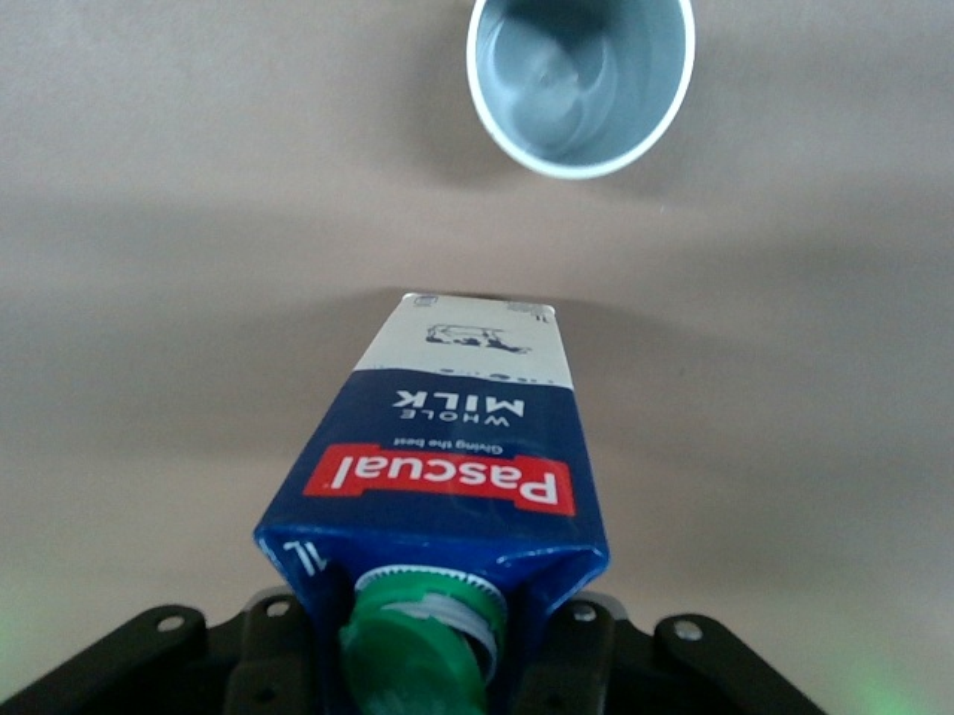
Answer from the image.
If the gripper moves 0.3 m in the direction it points, is it still short of the cup @ (577, 82), or not?
Answer:
no
To get the tool pointing straight at the cup @ (577, 82), which way do I go and by how much? A rough figure will do.
Answer:
0.06 m to the right; 0.19 m up
